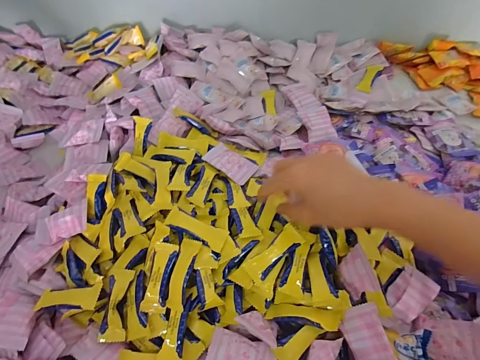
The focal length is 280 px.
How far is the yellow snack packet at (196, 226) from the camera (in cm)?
30.8
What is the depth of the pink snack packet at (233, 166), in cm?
37.7
